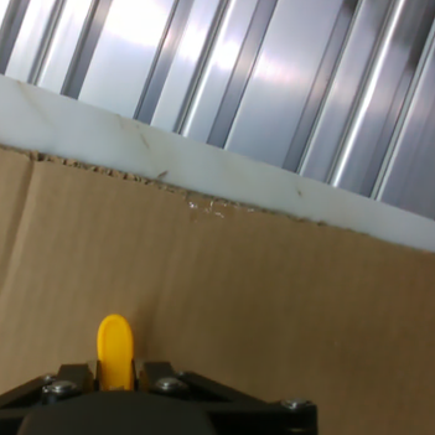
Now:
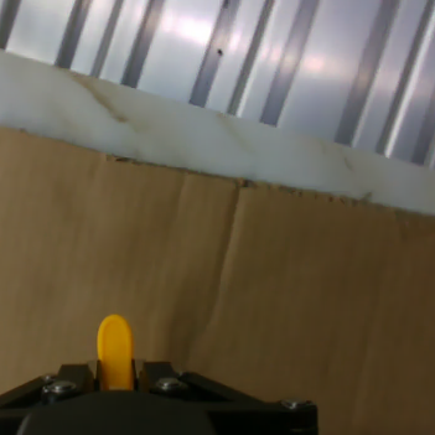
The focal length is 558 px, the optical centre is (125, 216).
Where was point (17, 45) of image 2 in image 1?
out of view
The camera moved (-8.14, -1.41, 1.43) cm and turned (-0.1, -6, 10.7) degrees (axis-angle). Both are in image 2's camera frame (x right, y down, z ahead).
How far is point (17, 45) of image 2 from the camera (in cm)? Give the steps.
In image 1: out of view, so can't triangulate
Estimated depth ≈ 29.3 cm
